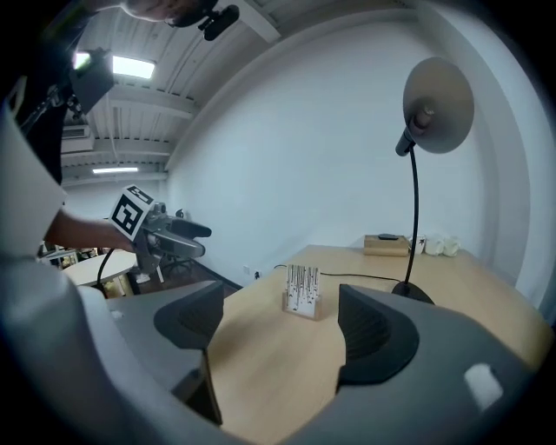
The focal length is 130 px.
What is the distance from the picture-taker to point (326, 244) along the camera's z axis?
2.787 feet

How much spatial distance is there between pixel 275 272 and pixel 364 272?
0.366 m

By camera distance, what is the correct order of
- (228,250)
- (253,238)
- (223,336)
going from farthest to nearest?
(228,250), (253,238), (223,336)

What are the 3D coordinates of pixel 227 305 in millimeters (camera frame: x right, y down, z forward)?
(-162, 263, 354)

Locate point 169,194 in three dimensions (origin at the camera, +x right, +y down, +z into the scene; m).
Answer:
(-3.552, -0.866, 3.525)

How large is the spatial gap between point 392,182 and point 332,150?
15.59 inches

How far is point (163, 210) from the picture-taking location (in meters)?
0.233

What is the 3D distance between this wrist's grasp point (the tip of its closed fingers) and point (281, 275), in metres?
0.443

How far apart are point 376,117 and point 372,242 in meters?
0.702

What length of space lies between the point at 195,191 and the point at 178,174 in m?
1.325

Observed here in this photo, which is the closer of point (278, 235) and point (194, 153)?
point (278, 235)

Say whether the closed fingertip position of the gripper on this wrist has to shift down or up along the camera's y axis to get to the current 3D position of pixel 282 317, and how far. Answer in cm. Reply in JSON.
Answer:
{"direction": "down", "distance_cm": 19.8}

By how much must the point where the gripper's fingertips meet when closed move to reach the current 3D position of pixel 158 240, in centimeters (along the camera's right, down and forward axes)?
(-20.7, -1.9, 7.8)

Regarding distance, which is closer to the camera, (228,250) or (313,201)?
(313,201)

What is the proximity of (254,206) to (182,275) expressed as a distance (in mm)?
2279

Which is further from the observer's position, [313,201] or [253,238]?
[253,238]

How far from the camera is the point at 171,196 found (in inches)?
132.70

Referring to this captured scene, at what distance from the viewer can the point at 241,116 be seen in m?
1.153

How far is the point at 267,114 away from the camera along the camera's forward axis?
0.963 m

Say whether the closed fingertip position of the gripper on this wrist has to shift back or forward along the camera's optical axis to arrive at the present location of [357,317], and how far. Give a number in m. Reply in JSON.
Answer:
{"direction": "back", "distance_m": 0.049}

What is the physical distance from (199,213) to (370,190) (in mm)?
2343

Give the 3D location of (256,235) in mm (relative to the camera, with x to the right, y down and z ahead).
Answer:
(-215, 144, 1244)

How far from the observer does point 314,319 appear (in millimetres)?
279

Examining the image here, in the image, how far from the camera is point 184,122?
2.027m

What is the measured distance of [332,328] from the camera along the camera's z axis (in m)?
0.241

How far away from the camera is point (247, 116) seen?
1.102 meters

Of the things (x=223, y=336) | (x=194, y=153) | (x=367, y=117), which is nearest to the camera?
(x=223, y=336)
